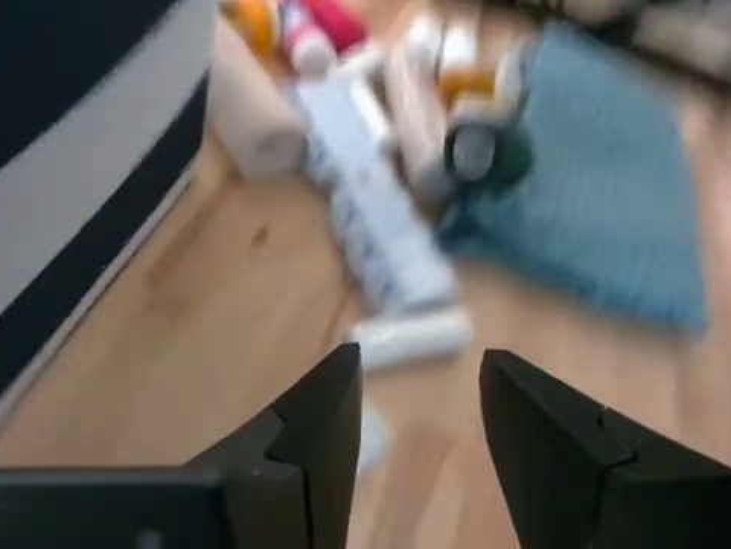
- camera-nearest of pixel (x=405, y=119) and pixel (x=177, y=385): pixel (x=177, y=385)
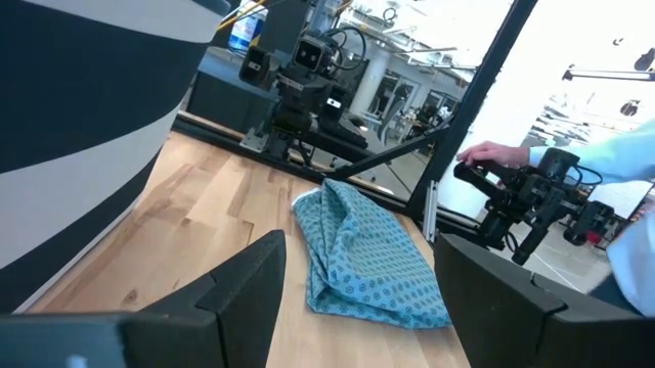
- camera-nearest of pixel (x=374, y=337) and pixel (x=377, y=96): pixel (x=374, y=337)
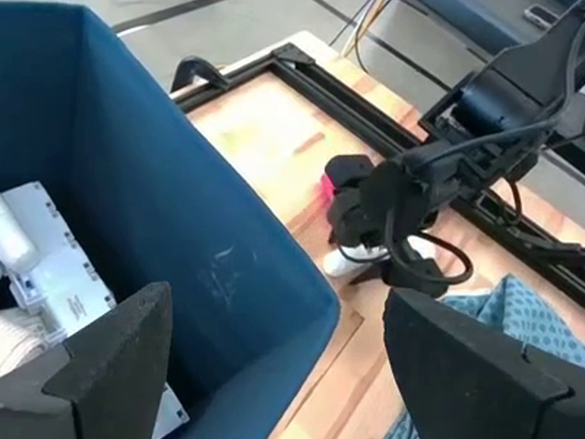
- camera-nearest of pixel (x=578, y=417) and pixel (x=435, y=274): pixel (x=578, y=417)
